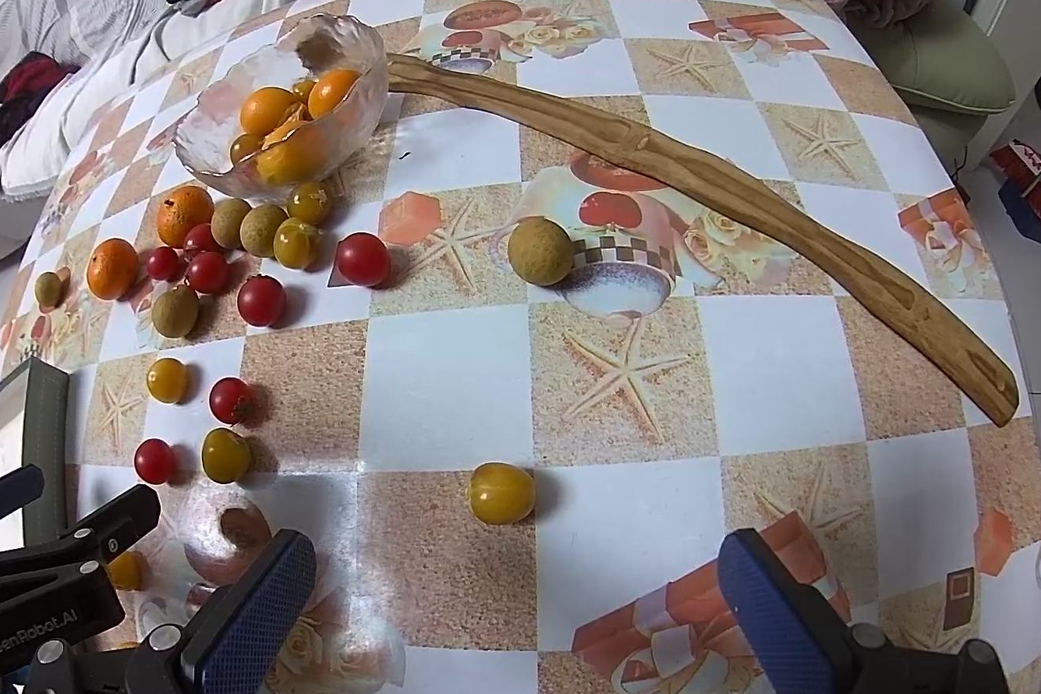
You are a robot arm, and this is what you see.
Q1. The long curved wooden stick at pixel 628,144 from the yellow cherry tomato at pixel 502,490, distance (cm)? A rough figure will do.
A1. 16 cm

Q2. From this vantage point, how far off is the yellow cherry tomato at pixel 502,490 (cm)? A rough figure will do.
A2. 15 cm

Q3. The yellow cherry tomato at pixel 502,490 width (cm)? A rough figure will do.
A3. 2 cm

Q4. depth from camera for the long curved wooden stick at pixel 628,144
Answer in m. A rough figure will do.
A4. 0.19 m

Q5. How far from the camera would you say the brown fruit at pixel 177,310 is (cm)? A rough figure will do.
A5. 19 cm

